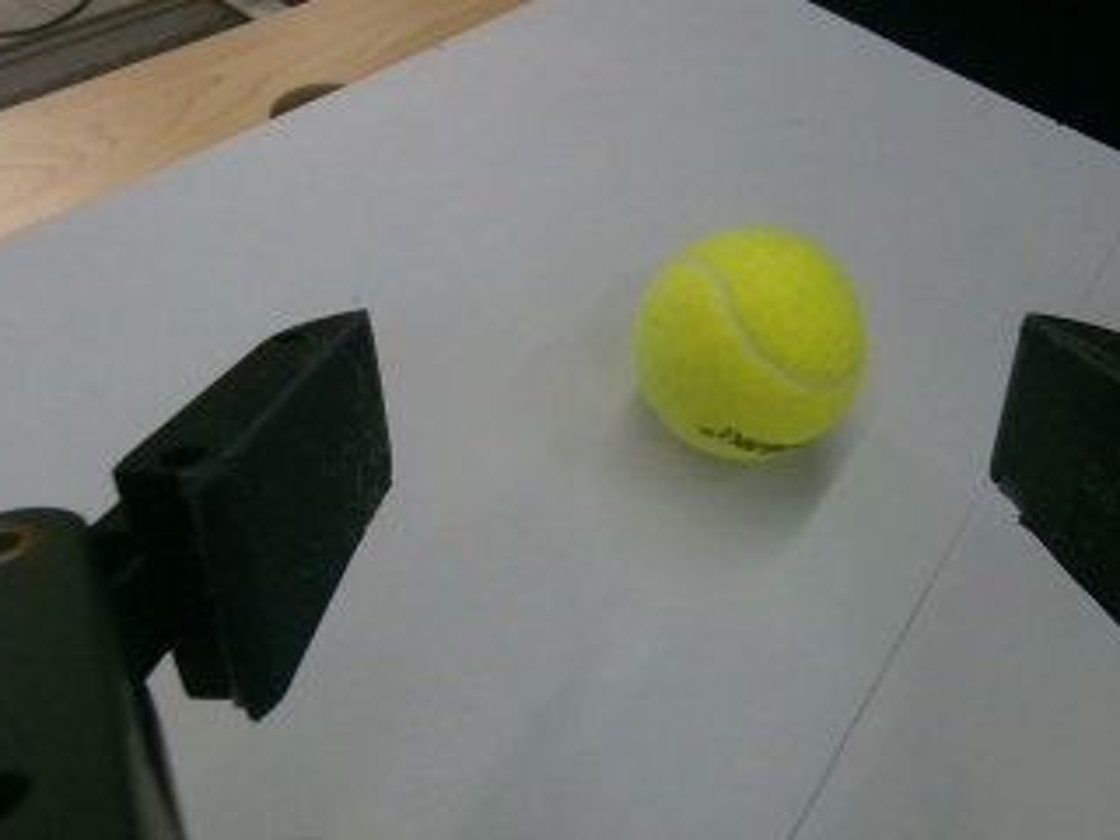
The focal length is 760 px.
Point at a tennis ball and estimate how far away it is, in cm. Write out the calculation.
Pixel: (750, 334)
Edge pixels: (749, 229), (749, 460)
Span in the image = 460 - 229 = 231 px
Real span ~ 6.2 cm
Distance = focal length * real span / span in the image = 760 * 6.2 / 231 = 20.4 cm
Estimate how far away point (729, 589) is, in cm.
20.9
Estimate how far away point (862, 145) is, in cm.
35.4
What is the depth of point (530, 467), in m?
0.22
